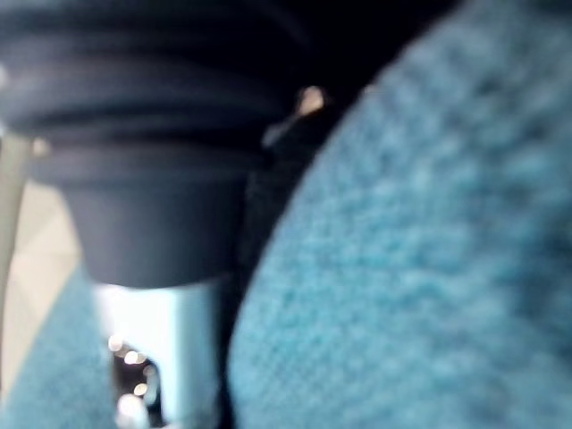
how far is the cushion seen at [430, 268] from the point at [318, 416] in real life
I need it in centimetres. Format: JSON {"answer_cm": 6.9}
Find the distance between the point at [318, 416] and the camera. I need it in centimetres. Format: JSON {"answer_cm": 7.6}
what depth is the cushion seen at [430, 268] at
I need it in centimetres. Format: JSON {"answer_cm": 2.8}
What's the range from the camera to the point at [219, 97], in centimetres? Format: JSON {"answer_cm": 6.1}
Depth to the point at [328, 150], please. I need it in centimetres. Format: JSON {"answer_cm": 5.6}
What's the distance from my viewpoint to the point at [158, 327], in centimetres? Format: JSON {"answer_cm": 8.6}
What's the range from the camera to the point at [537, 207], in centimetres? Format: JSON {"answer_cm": 2.2}
